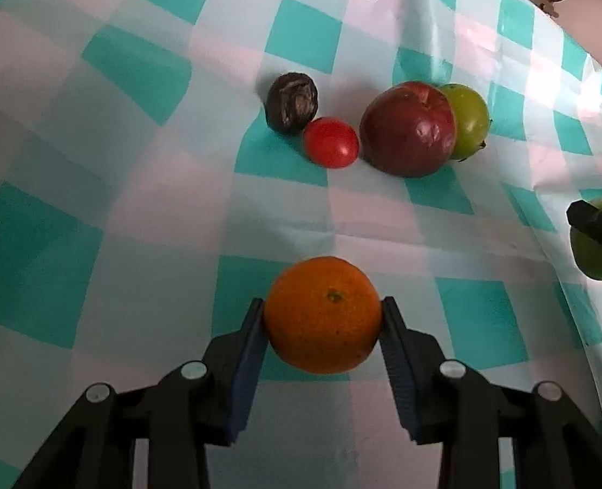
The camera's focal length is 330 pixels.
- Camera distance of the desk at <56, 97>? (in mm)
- approximately 90 mm
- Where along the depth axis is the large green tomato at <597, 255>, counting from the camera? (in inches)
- approximately 5.8 in
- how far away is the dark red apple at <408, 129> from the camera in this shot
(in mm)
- approximately 190 mm
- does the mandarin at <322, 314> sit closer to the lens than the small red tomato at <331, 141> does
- yes
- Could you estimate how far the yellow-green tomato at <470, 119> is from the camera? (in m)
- approximately 0.216 m
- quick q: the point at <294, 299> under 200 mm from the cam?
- yes
